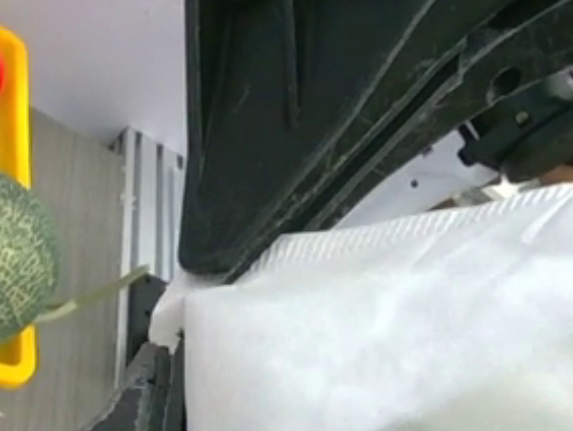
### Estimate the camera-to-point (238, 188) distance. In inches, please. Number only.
6.4

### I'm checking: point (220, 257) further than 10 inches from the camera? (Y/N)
N

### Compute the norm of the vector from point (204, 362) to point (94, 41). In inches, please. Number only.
29.4

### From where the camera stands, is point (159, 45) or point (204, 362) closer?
point (204, 362)

